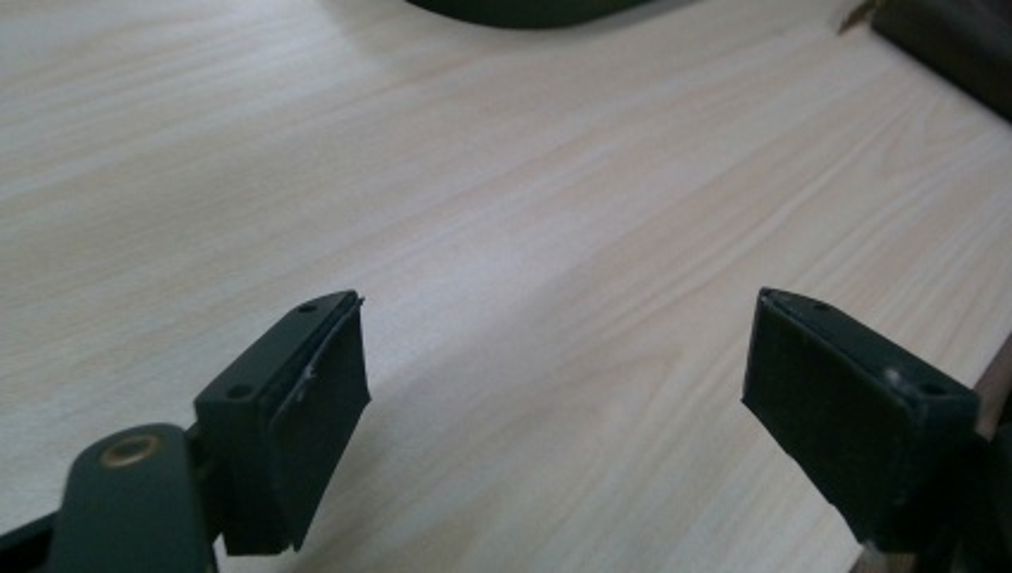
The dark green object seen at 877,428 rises 2.8 inches from the tabletop.
